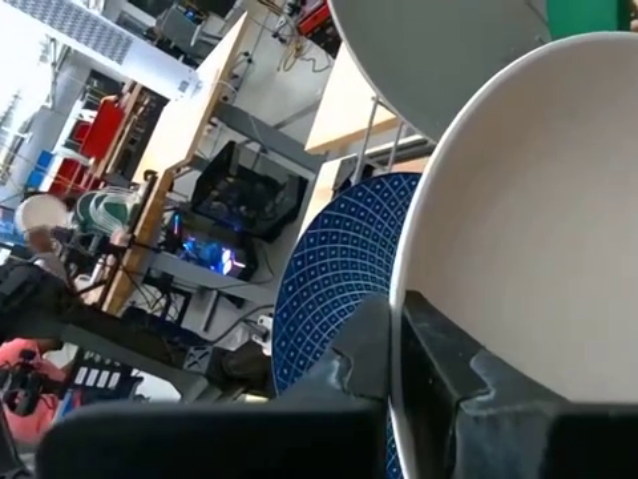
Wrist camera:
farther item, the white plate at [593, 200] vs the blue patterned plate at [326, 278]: blue patterned plate
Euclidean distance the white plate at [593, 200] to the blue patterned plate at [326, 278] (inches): 6.2
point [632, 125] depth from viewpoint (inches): 5.0
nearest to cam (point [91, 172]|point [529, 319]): point [529, 319]
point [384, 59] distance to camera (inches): 12.0
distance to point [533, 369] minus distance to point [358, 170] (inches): -22.8
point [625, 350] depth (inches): 5.3
